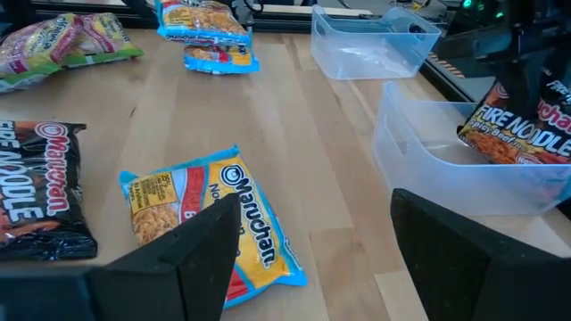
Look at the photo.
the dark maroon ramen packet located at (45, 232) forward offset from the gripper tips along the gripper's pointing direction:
3.4 inches
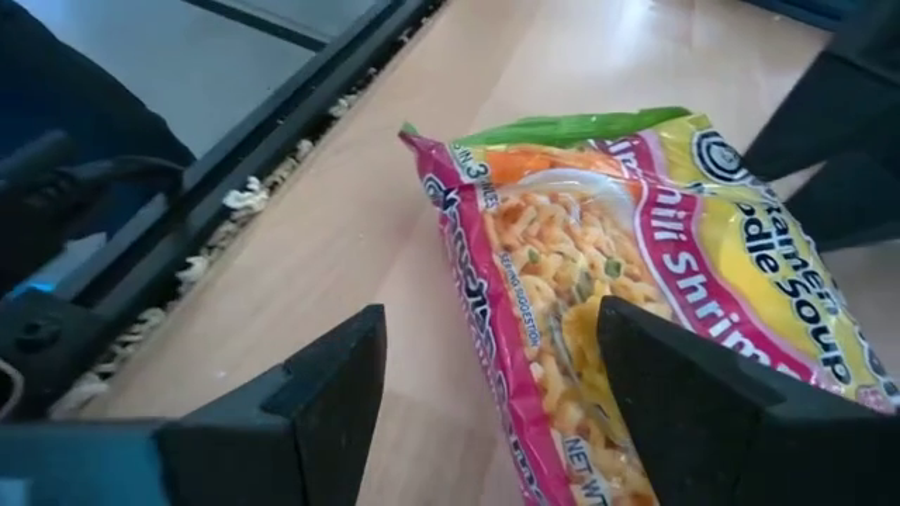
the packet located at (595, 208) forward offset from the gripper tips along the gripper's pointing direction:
0.7 inches
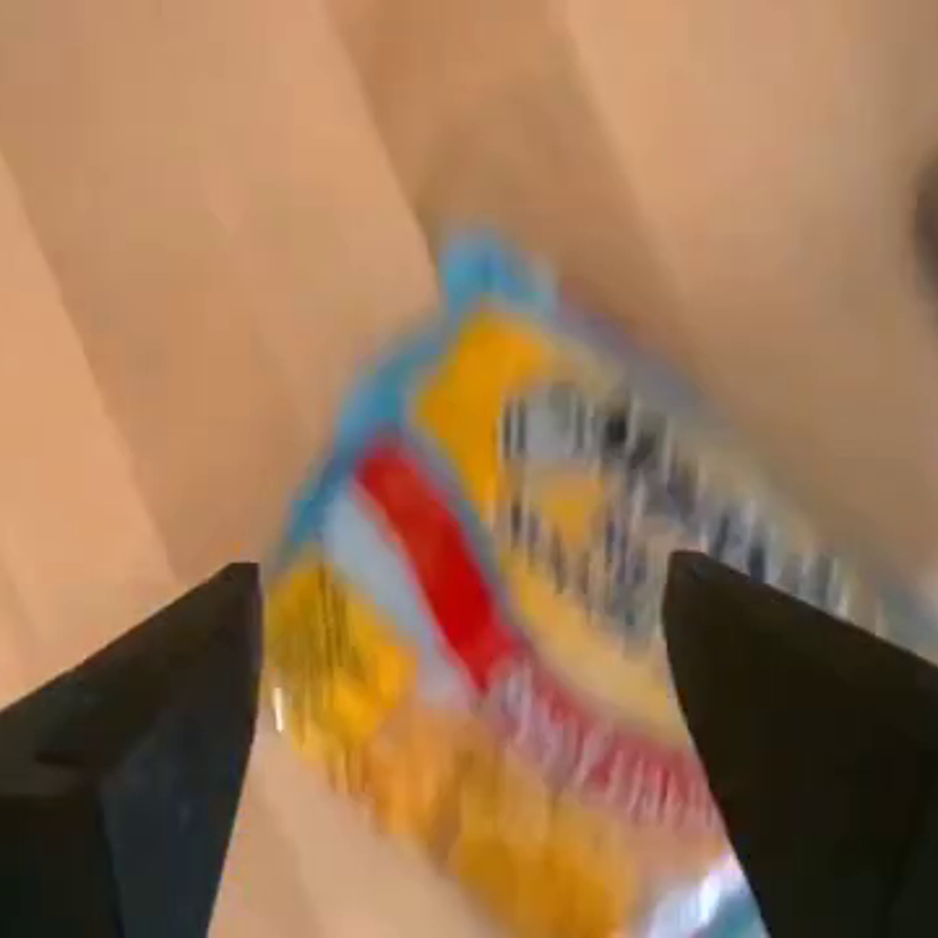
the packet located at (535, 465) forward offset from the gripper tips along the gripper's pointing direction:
2.3 inches
